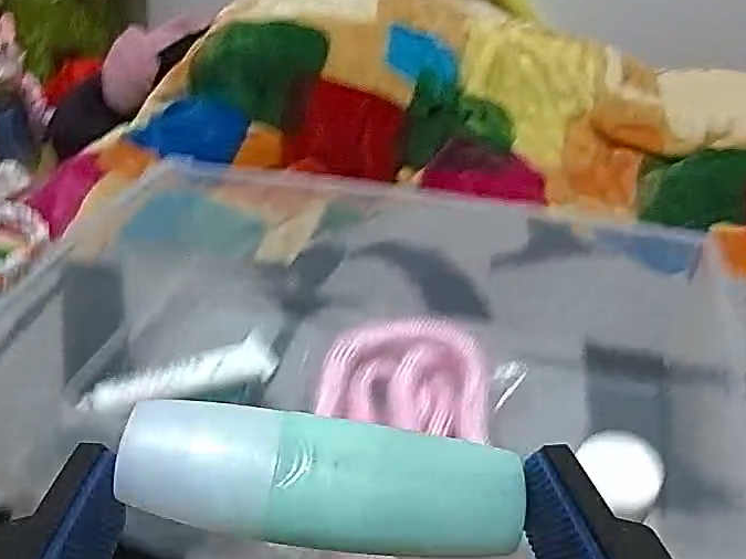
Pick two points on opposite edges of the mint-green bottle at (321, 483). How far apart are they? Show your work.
True size ~ 2.2 cm
Endpoints: (311, 549), (332, 419)
Apparent size = sqrt((332 - 311)**2 + (549 - 419)**2) = 132 px
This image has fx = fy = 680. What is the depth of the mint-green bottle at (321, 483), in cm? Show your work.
Distance from the camera = focal length * true size / apparent size = 680 * 2.2 / 132 = 11.3 cm
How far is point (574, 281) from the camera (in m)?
0.278
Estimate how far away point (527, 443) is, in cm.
26.2
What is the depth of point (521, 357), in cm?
30.6
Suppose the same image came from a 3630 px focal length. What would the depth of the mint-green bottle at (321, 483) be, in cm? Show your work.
Distance from the camera = focal length * true size / apparent size = 3630 * 2.2 / 132 = 60.5 cm
